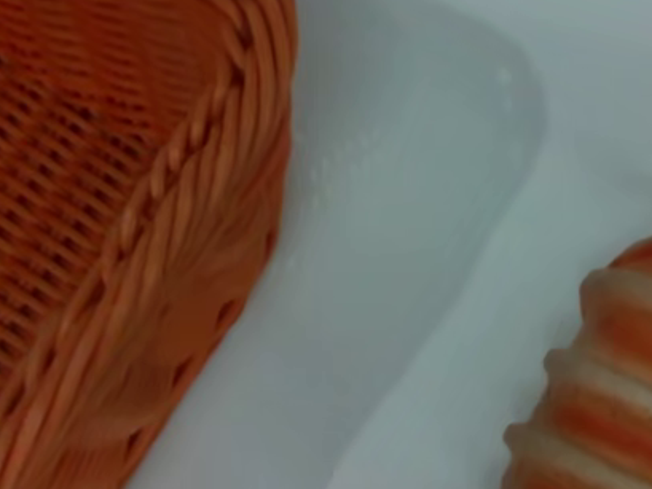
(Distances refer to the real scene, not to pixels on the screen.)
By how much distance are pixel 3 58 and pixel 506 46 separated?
0.531 feet

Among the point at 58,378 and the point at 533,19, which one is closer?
the point at 58,378

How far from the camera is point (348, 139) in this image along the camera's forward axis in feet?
0.949

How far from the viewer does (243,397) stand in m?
0.275

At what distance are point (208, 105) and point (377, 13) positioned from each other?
128 mm

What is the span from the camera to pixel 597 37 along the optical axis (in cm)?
27.5

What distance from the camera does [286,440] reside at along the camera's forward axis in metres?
0.267

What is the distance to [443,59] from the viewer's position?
0.287 m

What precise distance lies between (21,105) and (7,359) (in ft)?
0.272

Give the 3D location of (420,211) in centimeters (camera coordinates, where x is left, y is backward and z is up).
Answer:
(-2.7, -27.6, 1.0)

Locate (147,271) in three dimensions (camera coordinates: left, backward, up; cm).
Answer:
(3.3, -18.0, -0.5)

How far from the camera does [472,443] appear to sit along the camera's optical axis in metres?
0.252

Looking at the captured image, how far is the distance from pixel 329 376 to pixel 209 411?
0.037 meters

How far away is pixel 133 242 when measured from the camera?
183 millimetres

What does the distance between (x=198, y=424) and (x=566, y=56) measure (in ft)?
0.488

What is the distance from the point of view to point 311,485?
0.262 m

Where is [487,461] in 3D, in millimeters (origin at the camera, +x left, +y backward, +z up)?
(-42, -250, -56)

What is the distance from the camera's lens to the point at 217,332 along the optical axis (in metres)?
0.274

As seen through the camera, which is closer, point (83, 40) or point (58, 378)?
point (58, 378)

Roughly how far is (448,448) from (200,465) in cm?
7.1

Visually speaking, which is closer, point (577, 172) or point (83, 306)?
point (83, 306)
